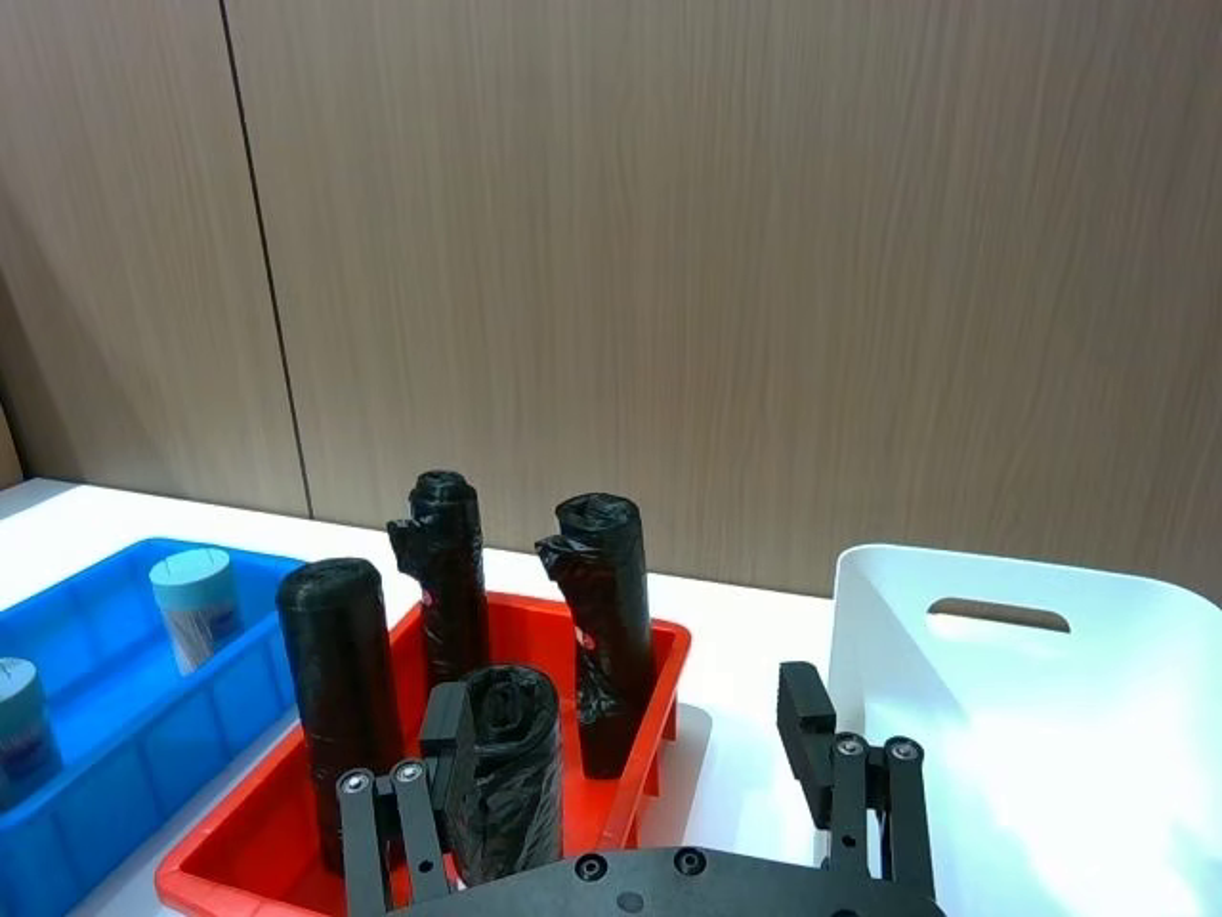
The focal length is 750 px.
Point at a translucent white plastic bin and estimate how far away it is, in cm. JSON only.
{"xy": [1072, 744], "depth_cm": 45.1}
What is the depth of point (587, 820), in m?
0.412
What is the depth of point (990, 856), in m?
0.389
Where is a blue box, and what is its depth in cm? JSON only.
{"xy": [146, 734], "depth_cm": 38.4}
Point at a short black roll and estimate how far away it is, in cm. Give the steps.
Location: (333, 612)
Endpoints: (302, 721), (396, 704)
Size in the image = √((396 − 302)² + (721 − 704)²) = 96 px
Actual size ≈ 4.2 cm
Distance from the camera = focal length × actual size ÷ size in the image = 750 × 4.2 ÷ 96 = 32.8 cm
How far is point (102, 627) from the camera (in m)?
0.533
